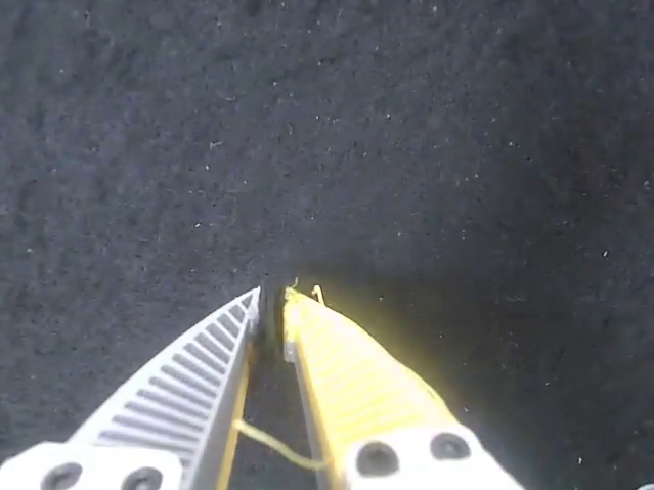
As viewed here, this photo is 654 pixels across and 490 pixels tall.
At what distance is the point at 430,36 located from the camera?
137 mm

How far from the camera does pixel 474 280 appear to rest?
0.149 metres

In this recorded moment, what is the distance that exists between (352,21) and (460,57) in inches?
1.32

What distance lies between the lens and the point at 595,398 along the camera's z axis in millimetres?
158

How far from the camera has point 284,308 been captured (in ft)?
0.449

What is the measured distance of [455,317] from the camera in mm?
150

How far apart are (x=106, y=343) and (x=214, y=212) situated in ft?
0.172

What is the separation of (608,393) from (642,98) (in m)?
0.096

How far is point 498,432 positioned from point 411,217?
0.256 feet

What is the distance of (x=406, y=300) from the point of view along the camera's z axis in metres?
0.147

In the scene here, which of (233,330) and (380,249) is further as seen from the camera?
(380,249)

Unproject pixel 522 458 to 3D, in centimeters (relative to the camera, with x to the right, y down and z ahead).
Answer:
(6.5, 7.2, 15.9)

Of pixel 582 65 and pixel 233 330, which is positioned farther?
pixel 582 65

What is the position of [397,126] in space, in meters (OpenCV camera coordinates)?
(0.021, -0.035, 0.139)

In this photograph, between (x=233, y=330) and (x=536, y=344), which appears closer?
(x=233, y=330)

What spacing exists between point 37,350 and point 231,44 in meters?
0.109

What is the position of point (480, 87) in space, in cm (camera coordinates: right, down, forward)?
(4.6, -4.7, 14.0)

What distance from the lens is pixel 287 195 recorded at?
139mm

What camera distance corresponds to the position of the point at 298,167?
0.138 m

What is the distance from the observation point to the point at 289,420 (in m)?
0.145

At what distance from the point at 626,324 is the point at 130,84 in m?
0.172
